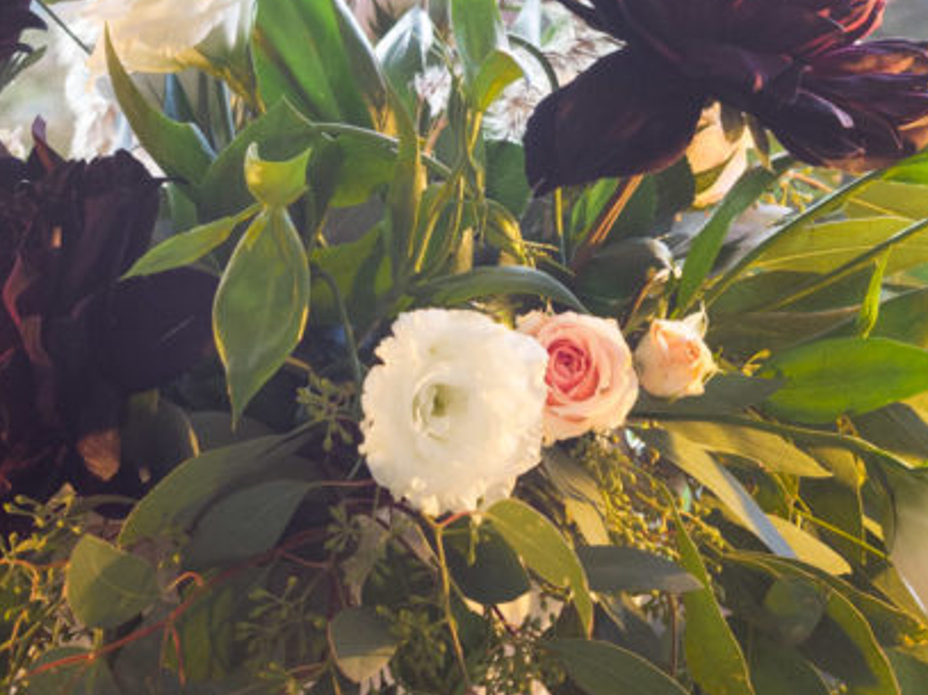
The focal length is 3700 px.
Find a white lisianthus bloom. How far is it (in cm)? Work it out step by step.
Location: (454, 409)
Endpoints: (436, 516), (473, 308)
Apparent size = √((473 − 436)² + (516 − 308)²) = 211 px
Physical size ≈ 6.4 cm
Depth = focal length × physical size / apparent size = 3700 × 6.4 / 211 = 112.2 cm
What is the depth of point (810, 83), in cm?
122.0
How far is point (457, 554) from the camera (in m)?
1.200
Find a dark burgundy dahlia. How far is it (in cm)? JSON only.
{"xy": [710, 35], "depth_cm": 120.8}
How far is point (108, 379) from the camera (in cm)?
120.6
